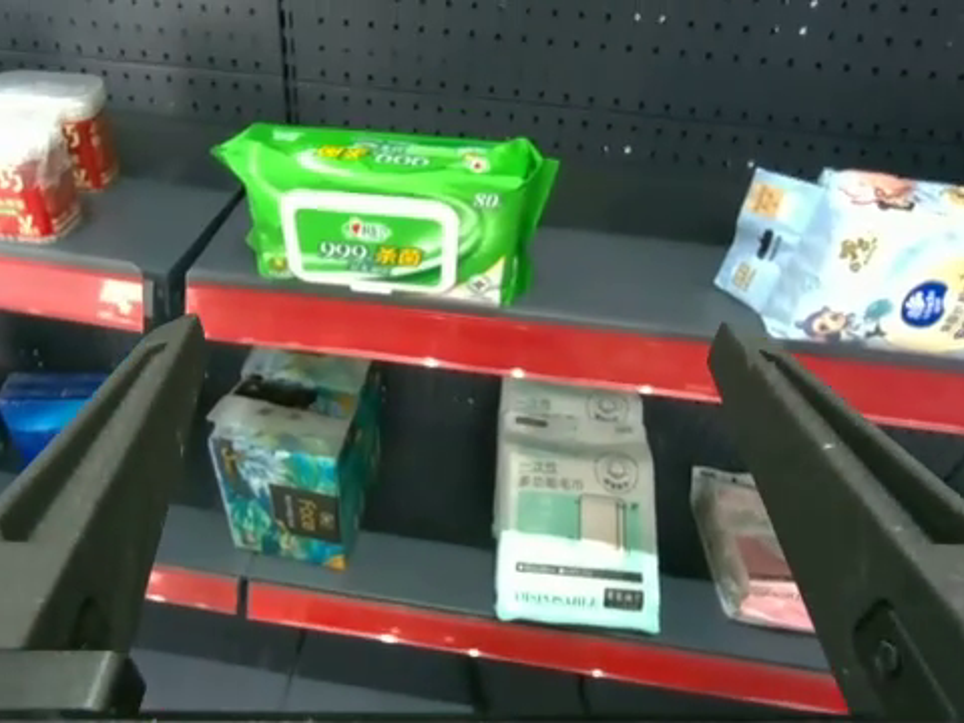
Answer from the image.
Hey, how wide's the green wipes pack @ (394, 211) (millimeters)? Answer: 105
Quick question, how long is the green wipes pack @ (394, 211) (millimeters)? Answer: 188
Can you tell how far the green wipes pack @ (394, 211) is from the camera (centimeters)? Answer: 41.1
